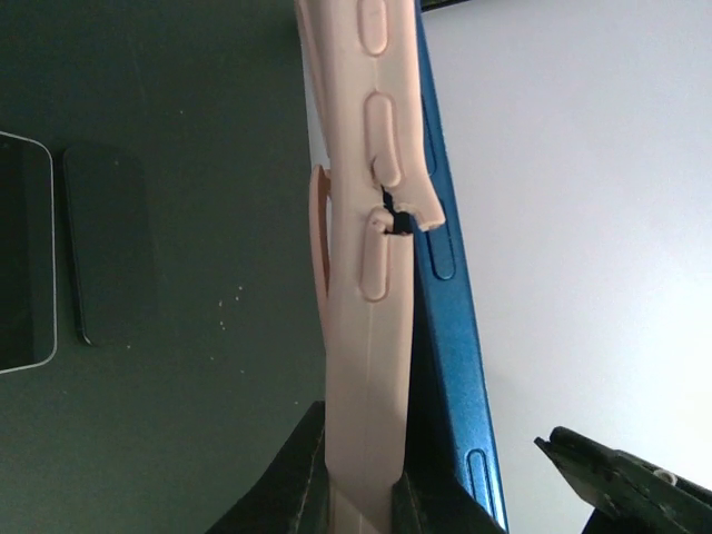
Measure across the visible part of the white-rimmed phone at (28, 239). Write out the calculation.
Real size: about 14.8 cm
Opposite edges: (28, 139), (28, 367)
Size in the image = 367 - 139 = 228 px
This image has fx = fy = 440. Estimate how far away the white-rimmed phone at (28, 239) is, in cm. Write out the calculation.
Depth = focal length * real size / size in the image = 440 * 14.8 / 228 = 28.6 cm
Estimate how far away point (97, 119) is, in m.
0.34
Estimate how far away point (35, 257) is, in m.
0.28
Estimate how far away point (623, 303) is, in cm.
61.9
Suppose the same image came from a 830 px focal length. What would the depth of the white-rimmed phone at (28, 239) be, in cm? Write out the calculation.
Depth = focal length * real size / size in the image = 830 * 14.8 / 228 = 53.9 cm
